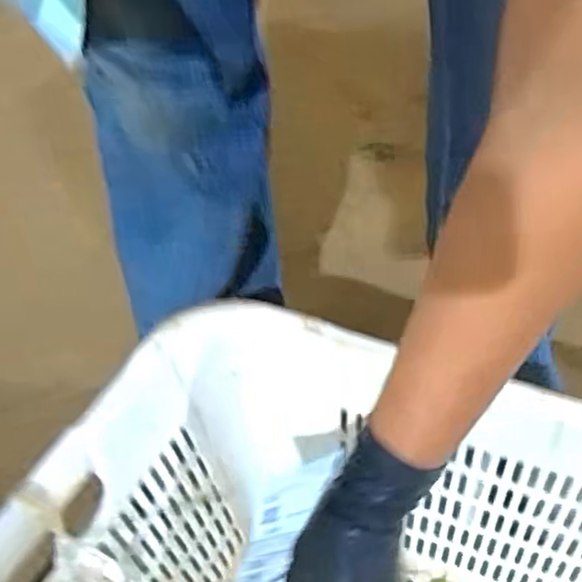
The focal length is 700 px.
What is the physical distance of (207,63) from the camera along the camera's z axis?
569mm

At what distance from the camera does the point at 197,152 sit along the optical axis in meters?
0.586

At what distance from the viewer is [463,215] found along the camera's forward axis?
311 millimetres

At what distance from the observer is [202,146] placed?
584mm

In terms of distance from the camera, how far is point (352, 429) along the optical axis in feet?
1.857

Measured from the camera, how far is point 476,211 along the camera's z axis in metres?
0.298

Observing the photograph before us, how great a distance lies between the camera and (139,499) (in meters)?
0.531

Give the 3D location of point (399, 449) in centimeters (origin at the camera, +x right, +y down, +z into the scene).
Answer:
(5.4, 7.8, 33.3)

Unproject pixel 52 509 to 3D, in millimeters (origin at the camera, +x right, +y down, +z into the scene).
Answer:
(-149, 142, 463)

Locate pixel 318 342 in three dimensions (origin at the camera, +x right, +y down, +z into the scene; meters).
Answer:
(0.023, 0.040, 0.526)

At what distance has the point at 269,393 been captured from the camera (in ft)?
1.942

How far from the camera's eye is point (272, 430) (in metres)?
0.618

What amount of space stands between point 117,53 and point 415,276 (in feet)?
1.973
